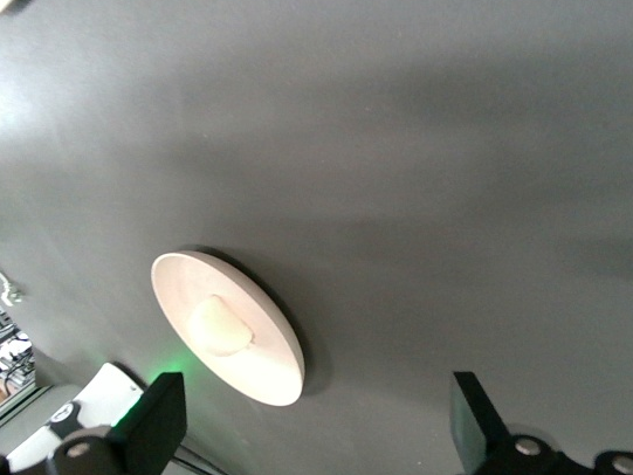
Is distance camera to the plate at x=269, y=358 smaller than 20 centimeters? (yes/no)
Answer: no
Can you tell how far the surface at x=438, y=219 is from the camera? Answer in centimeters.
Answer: The range from the camera to the surface at x=438, y=219 is 26.1 centimeters.
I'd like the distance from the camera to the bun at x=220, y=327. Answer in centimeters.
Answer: The camera is separated from the bun at x=220, y=327 by 45.4 centimeters.
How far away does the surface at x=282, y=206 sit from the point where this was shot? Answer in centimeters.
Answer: Measured from the camera, the surface at x=282, y=206 is 33.7 centimeters away.
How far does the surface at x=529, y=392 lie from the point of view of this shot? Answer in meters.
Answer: The surface at x=529, y=392 lies at roughly 0.298 meters from the camera.
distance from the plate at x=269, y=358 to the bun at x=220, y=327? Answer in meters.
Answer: As the crow flies, the plate at x=269, y=358 to the bun at x=220, y=327 is 0.065 meters.
